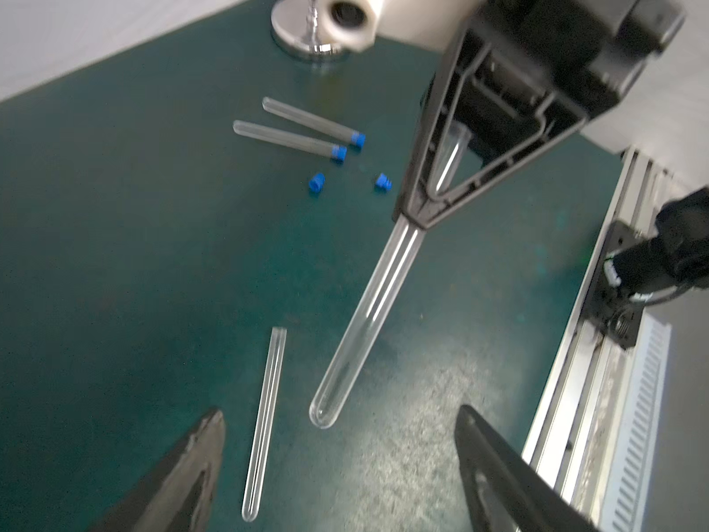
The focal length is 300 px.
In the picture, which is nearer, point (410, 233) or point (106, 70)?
point (410, 233)

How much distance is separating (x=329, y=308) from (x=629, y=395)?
376 mm

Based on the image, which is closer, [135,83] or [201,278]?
[201,278]

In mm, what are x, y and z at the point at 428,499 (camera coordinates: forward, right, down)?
(294, 69, 207)

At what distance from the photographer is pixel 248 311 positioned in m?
0.321

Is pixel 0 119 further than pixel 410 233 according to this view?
Yes

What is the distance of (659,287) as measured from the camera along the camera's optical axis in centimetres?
40.5

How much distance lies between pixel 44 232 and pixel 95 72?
0.241 m

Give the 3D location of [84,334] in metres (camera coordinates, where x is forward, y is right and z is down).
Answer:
(0.276, -0.262, 0.063)

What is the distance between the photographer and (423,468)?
0.994 ft

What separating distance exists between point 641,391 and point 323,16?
1.684 feet

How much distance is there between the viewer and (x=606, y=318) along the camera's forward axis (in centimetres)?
41.5

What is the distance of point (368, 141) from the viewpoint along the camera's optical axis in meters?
0.461

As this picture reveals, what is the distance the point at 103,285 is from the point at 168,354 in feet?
0.328

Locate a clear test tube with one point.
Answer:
(368, 317)

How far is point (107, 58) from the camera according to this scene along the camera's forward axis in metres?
0.407

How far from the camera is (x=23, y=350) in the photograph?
0.852 feet

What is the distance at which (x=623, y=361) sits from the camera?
40.3 cm
